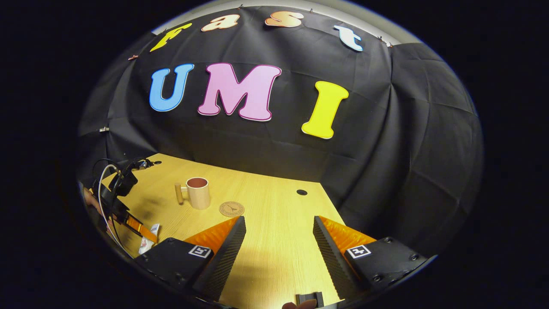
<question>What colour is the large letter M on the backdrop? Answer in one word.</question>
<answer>Pink</answer>
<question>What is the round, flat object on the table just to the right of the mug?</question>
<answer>It looks like a round brown coaster.</answer>
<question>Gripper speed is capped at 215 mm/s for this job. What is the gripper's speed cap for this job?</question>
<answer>215 mm/s</answer>
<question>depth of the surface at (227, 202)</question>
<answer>Somewhere near 0.462 meters.</answer>
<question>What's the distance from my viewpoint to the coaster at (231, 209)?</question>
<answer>0.430 meters or so.</answer>
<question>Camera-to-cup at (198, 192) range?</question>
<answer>About 0.372 meters from the camera.</answer>
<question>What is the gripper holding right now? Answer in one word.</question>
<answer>Nothing</answer>
